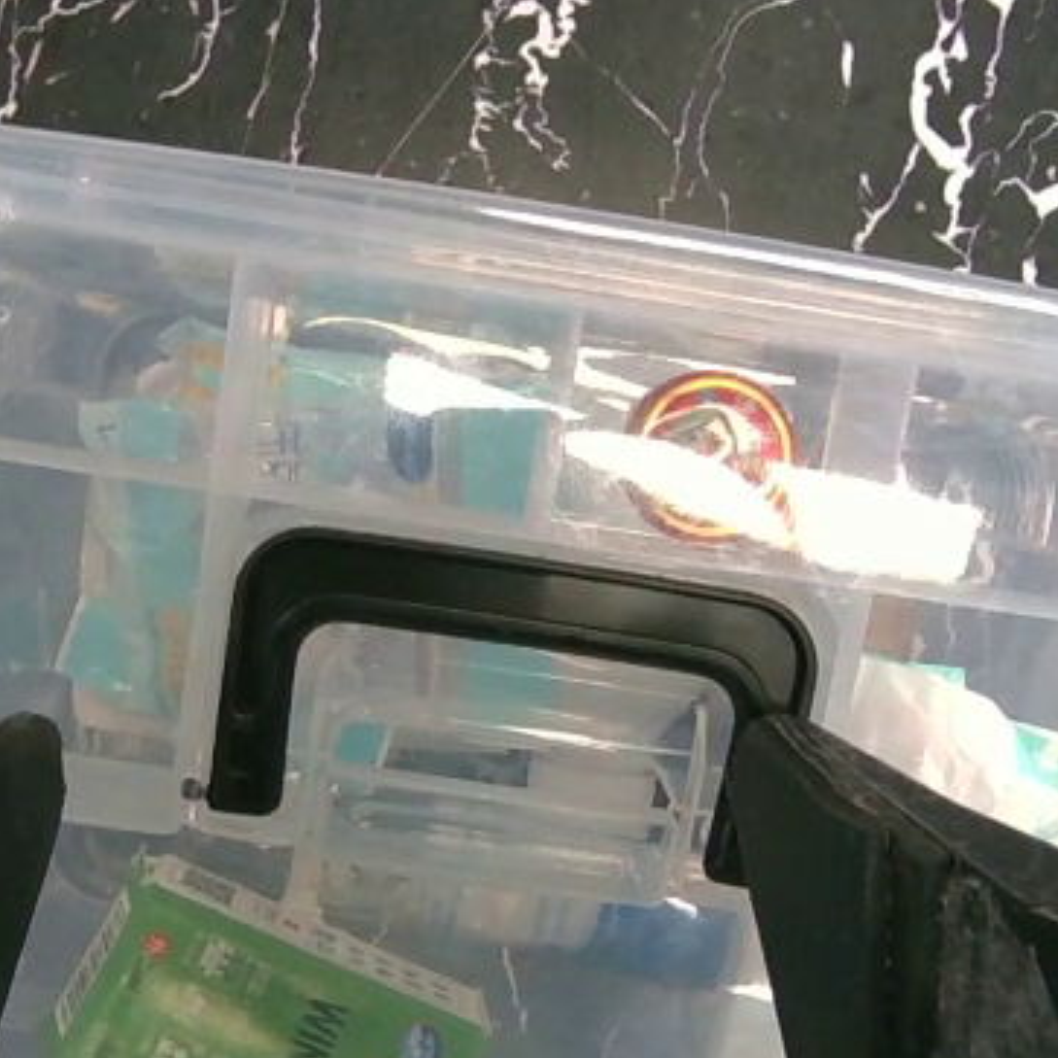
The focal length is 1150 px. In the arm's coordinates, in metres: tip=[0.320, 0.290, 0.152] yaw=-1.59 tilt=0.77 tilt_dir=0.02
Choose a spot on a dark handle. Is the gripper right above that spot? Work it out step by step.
Dark handle: at (313, 581)
Going straight down, the gripper lands at: (400, 727)
Error right in the image ≈ -0.011 m
Error up in the image ≈ 0.020 m
Image right, in the arm's axes = (cos(yaw), sin(yaw)) = (cos(-1.59), sin(-1.59)) = (-0.019, -1.000)
Image up, in the arm's axes = (-sin(yaw), cos(yaw)) = (1.000, -0.019)
Move = error right × image right + error up × image up = -0.011 × (-0.019, -1.000) + 0.020 × (1.000, -0.019) = (0.020, 0.011) m
Goal = tip + move = (0.320, 0.290) + (0.020, 0.011) = (0.340, 0.301) m
Distance to move = √(0.020² + 0.011²) = 0.023 m
Lined up (within 0.02 m)? 0.023 ≥ 0.02, so no
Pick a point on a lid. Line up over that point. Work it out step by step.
Lid: at (357, 496)
Going straight down, the gripper lands at: (400, 727)
Error right in the image ≈ -0.006 m
Error up in the image ≈ 0.031 m
Image right, in the arm's axes = (cos(yaw), sin(yaw)) = (cos(-1.59), sin(-1.59)) = (-0.019, -1.000)
Image up, in the arm's axes = (-sin(yaw), cos(yaw)) = (1.000, -0.019)
Move = error right × image right + error up × image up = -0.006 × (-0.019, -1.000) + 0.031 × (1.000, -0.019) = (0.031, 0.005) m
Goal = tip + move = (0.320, 0.290) + (0.031, 0.005) = (0.351, 0.295) m
Distance to move = √(0.031² + 0.005²) = 0.031 m
Already lined up (within 0.02 m)? 0.031 ≥ 0.02, so no
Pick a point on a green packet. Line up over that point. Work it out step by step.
Green packet: at (220, 1012)
Going straight down, the gripper lands at: (400, 727)
Error right in the image ≈ -0.027 m
Error up in the image ≈ -0.044 m
Image right, in the arm's axes = (cos(yaw), sin(yaw)) = (cos(-1.59), sin(-1.59)) = (-0.019, -1.000)
Image up, in the arm's axes = (-sin(yaw), cos(yaw)) = (1.000, -0.019)
Move = error right × image right + error up × image up = -0.027 × (-0.019, -1.000) + (-0.044) × (1.000, -0.019) = (-0.043, 0.028) m
Goal = tip + move = (0.320, 0.290) + (-0.043, 0.028) = (0.277, 0.318) m
Distance to move = √((-0.043)² + 0.028²) = 0.051 m
Already lined up (within 0.02 m)? 0.051 ≥ 0.02, so no
